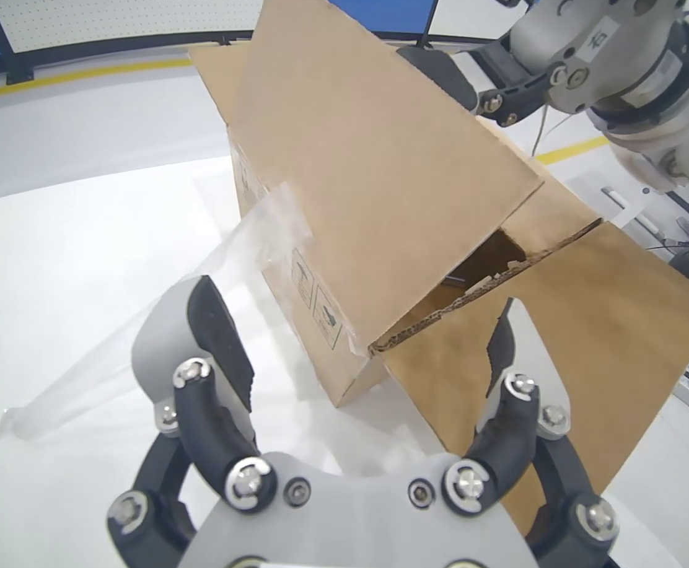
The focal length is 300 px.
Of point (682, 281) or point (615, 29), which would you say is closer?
point (615, 29)

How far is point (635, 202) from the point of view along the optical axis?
1.166m

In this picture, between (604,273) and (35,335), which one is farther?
(35,335)

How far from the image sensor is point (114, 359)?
290mm

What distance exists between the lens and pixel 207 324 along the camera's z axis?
9.5 centimetres

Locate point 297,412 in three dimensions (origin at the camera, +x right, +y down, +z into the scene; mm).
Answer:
(-45, 126, 288)

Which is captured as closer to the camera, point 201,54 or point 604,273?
point 604,273

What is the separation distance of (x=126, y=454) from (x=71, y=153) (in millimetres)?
1569

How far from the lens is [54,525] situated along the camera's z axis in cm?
21.6

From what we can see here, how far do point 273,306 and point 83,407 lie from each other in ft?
0.642

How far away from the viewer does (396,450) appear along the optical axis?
285mm

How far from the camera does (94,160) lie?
1251 millimetres

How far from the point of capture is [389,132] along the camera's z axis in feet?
0.432

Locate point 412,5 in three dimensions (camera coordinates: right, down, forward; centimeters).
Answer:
(54.8, -228.1, 228.2)

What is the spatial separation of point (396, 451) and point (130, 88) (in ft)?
7.048

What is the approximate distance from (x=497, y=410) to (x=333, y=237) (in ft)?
0.399

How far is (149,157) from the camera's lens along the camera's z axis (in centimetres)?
131.7
